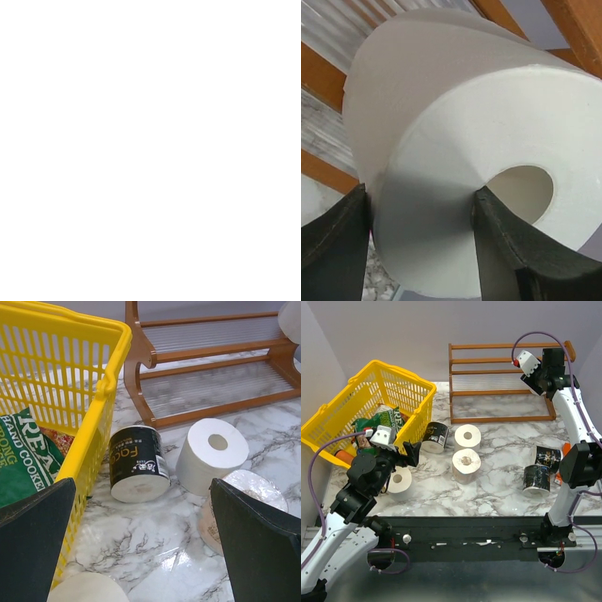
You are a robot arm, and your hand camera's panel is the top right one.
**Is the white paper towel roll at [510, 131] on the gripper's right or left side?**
right

